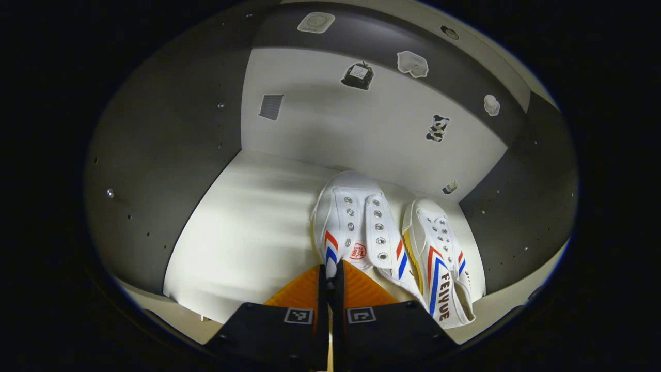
Question: which one closer to camera, pixel x=294, y=154 or pixel x=371, y=74?
Answer: pixel x=371, y=74

Question: Which is more close to camera, pixel x=245, y=221 or pixel x=329, y=151?
Answer: pixel x=245, y=221

Question: Estimate the distance from the camera to pixel x=453, y=256. Give it in centimeters. No need to be exact. Number only.
Answer: 16

Question: Less than 50 cm between the lens and pixel x=294, y=217? Return a boolean.
Answer: true

